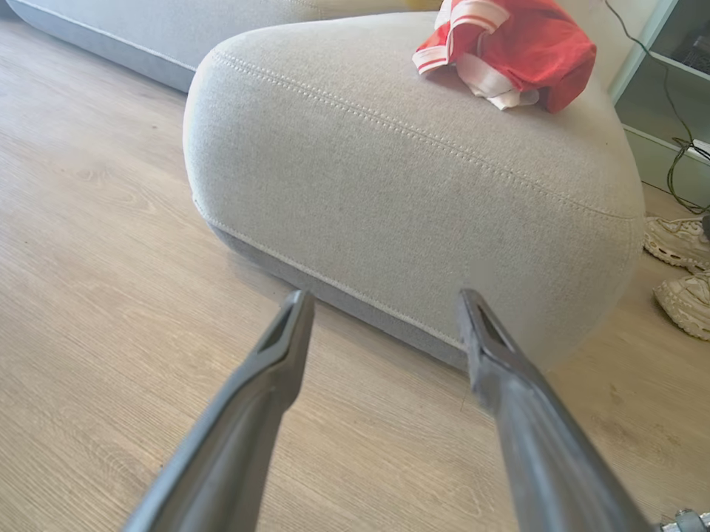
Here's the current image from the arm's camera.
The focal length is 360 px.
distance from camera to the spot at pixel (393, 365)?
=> The spot at pixel (393, 365) sits about 55.0 cm away.
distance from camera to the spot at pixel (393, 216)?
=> The spot at pixel (393, 216) sits about 38.6 cm away.
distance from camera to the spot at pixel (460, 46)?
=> The spot at pixel (460, 46) sits about 34.6 cm away.
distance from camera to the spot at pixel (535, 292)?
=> The spot at pixel (535, 292) sits about 35.3 cm away.
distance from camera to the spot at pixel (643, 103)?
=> The spot at pixel (643, 103) sits about 113.9 cm away.
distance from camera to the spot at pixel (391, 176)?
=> The spot at pixel (391, 176) sits about 36.9 cm away.
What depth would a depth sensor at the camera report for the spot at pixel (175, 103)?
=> The depth is 99.2 cm.
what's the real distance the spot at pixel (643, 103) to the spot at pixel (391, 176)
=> approx 134.0 cm
